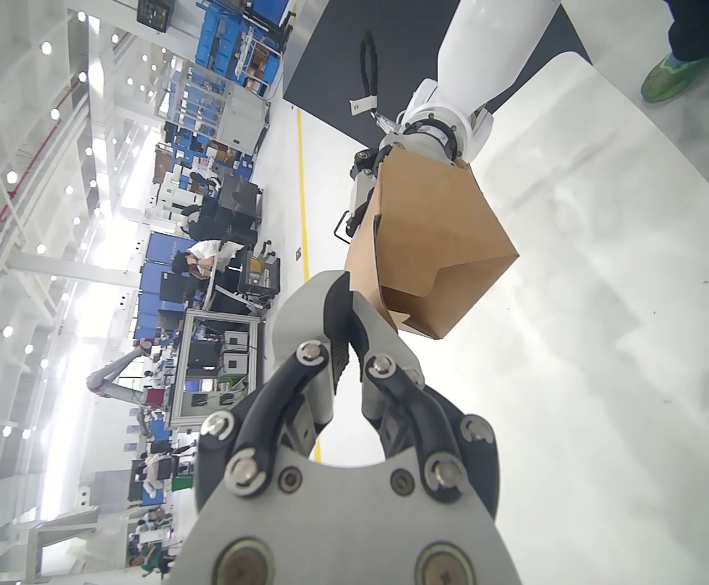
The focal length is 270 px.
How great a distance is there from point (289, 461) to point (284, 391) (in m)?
0.020

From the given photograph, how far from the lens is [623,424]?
0.886ft

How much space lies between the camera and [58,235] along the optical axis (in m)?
5.635

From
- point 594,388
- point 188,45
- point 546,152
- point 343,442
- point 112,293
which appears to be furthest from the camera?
point 112,293

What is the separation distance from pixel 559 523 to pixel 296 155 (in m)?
3.899

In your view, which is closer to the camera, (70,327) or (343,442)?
(343,442)

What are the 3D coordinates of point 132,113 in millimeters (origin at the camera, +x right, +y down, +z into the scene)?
(-5104, -4364, 5879)

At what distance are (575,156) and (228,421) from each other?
0.502m

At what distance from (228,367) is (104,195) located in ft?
21.206

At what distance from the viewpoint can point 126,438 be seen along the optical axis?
5.582 meters

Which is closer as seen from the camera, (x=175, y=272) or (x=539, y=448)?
(x=539, y=448)

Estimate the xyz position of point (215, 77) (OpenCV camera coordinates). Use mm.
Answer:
(-2626, -4403, 5061)

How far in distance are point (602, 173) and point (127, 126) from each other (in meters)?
8.868

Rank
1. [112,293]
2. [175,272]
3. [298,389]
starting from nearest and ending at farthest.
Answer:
[298,389], [175,272], [112,293]

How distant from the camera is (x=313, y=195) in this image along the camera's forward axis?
2.744 meters

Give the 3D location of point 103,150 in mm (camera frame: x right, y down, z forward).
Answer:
(-5774, -3468, 5854)

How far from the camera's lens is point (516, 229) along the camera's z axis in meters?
0.404

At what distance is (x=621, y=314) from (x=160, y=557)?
8756 mm

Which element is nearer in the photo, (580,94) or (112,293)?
(580,94)

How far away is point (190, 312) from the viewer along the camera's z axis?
2914mm

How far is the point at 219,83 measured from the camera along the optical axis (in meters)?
5.084

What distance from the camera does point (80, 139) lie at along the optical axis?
559.9cm

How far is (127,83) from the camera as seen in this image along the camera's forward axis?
18.381ft
